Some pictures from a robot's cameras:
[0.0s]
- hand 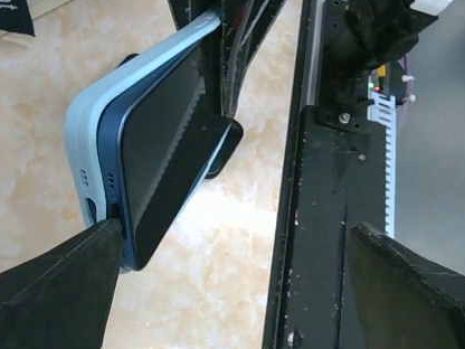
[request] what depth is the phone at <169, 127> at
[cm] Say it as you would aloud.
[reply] Seventeen centimetres
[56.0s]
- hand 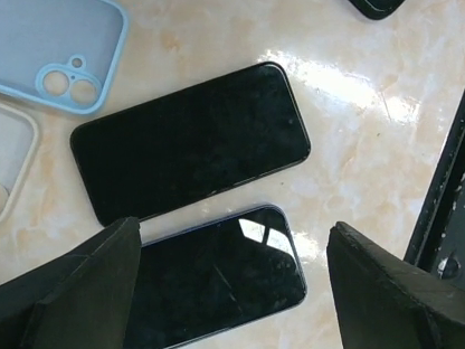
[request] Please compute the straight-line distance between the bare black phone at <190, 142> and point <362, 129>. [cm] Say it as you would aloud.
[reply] Twelve centimetres
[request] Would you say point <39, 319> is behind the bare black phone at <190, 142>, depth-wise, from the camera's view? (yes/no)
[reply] No
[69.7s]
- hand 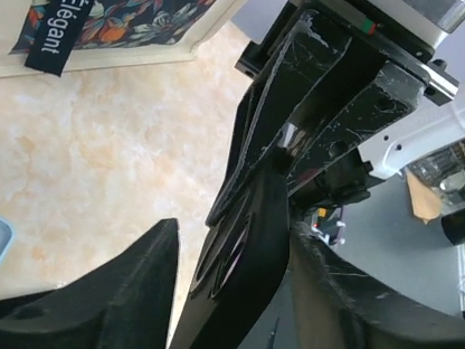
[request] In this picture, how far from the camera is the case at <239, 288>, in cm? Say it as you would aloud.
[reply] Twelve centimetres
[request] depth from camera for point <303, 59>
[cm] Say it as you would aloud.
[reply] Eighteen centimetres
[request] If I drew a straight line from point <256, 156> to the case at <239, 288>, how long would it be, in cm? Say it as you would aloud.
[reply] Ten centimetres
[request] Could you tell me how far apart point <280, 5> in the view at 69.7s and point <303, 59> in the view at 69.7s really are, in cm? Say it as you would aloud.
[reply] Sixty-six centimetres
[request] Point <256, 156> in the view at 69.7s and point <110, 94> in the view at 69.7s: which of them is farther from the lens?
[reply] Point <110, 94> in the view at 69.7s
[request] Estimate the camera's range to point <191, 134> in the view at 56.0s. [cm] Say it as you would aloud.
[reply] Twenty-eight centimetres
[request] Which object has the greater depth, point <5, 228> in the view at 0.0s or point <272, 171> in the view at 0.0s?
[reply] Point <272, 171> in the view at 0.0s
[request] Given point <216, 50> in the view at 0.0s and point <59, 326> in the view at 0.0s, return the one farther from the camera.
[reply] Point <216, 50> in the view at 0.0s
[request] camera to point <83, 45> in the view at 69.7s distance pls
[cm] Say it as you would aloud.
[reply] Forty-seven centimetres
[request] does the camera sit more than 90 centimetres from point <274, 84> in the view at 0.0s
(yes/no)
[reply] No
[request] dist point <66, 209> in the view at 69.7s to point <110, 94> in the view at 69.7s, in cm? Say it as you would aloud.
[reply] Sixteen centimetres
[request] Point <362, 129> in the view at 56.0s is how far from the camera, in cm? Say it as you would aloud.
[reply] Thirty-one centimetres
